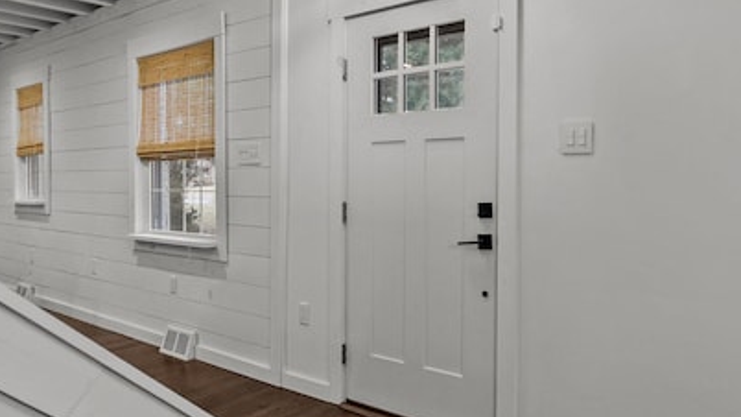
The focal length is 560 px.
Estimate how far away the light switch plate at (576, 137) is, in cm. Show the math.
Edges: (559, 138), (594, 138)
Real size ≈ 14.8 cm
Size in the image = 594 − 559 = 35 px
Depth = focal length × real size ÷ size in the image = 560 × 14.8 ÷ 35 = 236.8 cm
